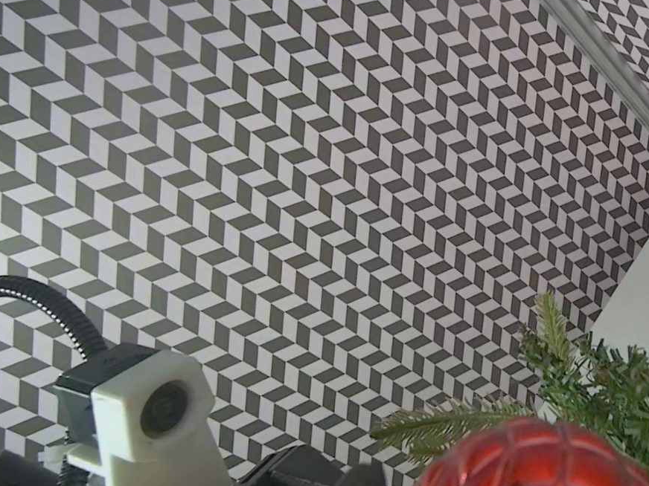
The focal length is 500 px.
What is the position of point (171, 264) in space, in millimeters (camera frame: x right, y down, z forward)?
(-173, 22, 710)

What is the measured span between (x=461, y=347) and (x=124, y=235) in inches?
18.26

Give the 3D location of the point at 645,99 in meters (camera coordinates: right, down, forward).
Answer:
(0.483, -0.204, 0.653)

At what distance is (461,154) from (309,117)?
213mm

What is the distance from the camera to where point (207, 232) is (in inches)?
27.71

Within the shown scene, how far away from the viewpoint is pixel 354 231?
71.4 cm

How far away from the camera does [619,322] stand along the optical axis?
646mm

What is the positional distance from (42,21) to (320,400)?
532 millimetres

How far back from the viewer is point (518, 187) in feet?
2.344

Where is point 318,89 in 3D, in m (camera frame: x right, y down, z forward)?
(-0.004, -0.186, 0.672)

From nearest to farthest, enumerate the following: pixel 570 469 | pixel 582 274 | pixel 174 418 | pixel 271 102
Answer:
pixel 570 469, pixel 174 418, pixel 271 102, pixel 582 274

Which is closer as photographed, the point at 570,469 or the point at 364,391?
the point at 570,469

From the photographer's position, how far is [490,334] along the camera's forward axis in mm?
761

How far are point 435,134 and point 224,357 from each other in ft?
1.288

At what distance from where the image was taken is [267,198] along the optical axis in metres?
0.698

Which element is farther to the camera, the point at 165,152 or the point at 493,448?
the point at 165,152

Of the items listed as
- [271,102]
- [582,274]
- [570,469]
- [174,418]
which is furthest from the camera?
[582,274]

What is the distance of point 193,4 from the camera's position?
25.40 inches

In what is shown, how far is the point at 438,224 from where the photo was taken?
0.719m

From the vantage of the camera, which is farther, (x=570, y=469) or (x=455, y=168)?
(x=455, y=168)

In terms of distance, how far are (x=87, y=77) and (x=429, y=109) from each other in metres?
0.394

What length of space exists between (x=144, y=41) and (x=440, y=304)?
1.598 ft

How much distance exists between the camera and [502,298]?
749 mm
